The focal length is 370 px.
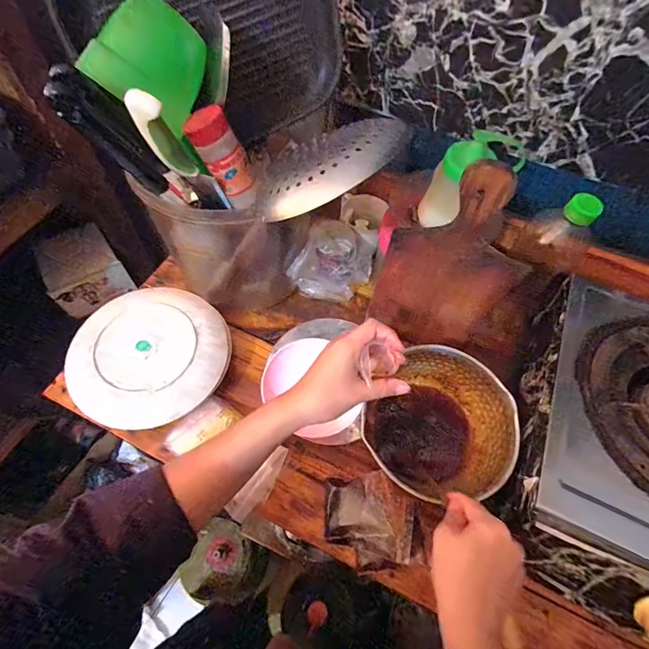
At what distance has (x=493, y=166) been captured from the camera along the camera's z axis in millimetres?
345

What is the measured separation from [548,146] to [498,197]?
23.3cm

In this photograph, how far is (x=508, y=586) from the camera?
0.308 metres

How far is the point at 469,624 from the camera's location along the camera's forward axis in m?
0.292

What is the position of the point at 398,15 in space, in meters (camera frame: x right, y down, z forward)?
(0.089, -0.374, 0.446)

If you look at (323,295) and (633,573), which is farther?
(323,295)

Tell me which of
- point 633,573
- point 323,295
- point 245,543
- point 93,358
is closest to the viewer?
point 633,573

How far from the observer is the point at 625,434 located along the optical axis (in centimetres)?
40.9

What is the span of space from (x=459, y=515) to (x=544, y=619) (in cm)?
19.5

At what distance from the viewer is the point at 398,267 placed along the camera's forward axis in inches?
18.44

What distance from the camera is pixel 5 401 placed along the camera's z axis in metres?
0.905

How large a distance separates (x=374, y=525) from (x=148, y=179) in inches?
17.80

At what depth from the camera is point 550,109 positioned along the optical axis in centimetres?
46.9

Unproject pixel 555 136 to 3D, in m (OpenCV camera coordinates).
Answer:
(0.309, -0.252, 0.494)

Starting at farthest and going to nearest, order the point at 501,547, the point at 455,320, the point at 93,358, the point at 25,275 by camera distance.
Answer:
the point at 25,275 → the point at 455,320 → the point at 93,358 → the point at 501,547

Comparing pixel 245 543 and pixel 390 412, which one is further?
pixel 245 543

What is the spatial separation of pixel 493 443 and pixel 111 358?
19.56 inches

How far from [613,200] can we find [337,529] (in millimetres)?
582

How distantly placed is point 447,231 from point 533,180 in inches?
9.74

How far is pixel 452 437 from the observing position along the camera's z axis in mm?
500

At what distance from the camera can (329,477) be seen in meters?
0.469

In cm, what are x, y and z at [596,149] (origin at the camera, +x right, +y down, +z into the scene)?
(36.0, -23.1, 48.6)

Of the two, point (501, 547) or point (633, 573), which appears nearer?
point (501, 547)
